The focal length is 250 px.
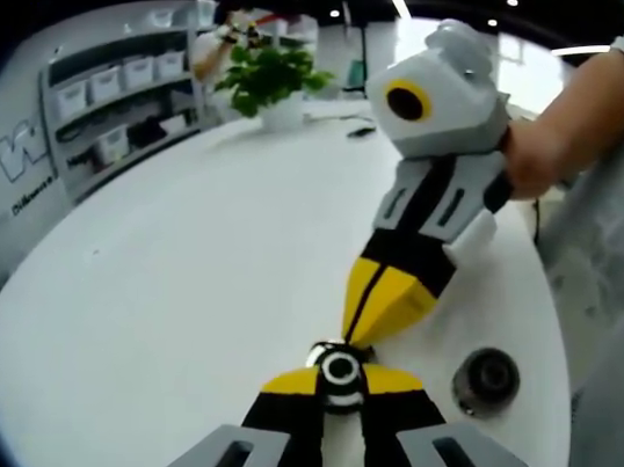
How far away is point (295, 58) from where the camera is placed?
612 mm

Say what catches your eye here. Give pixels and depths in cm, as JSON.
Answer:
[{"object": "small metal wheel", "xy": [340, 370], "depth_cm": 11.7}]

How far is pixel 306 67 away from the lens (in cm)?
62.5

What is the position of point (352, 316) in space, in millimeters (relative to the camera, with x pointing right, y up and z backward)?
(21, -45, -127)

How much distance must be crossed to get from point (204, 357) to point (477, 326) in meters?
0.197

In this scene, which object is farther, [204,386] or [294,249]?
[294,249]

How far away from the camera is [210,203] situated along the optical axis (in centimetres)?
35.4

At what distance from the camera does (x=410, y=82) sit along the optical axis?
11.0 cm

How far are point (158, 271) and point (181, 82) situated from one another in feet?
8.956

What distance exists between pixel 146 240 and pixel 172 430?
0.868 ft

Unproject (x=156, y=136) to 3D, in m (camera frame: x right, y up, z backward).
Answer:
(-1.435, 0.908, -1.806)

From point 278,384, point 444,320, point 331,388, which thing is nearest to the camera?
point 278,384

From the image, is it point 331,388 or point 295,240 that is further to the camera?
point 295,240

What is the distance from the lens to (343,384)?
108mm

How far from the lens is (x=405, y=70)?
0.108 m

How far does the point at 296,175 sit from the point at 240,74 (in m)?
0.483

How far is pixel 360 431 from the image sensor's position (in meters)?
0.099

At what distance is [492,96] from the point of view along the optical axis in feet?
0.314
